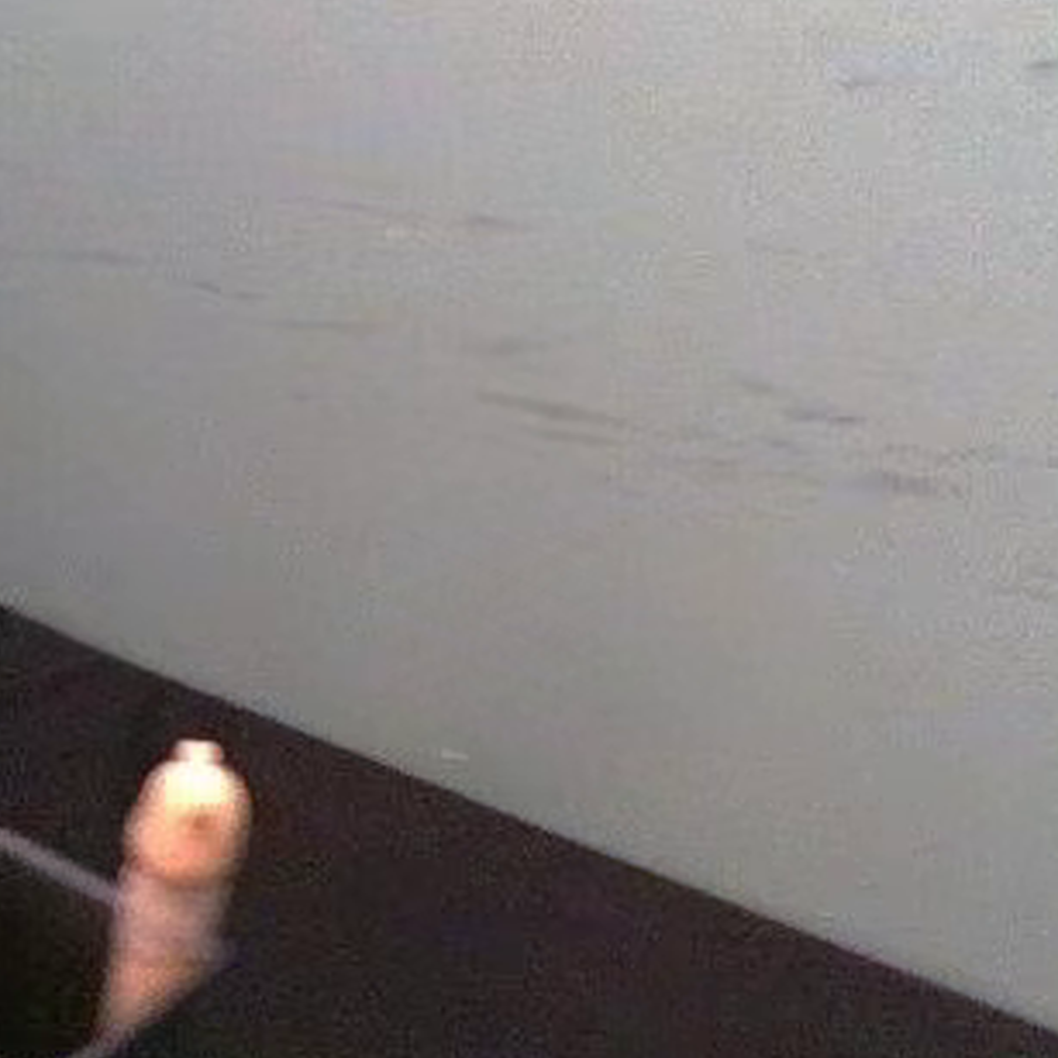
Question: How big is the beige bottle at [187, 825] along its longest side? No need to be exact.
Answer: 5 centimetres.

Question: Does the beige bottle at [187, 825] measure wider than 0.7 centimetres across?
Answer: Yes.

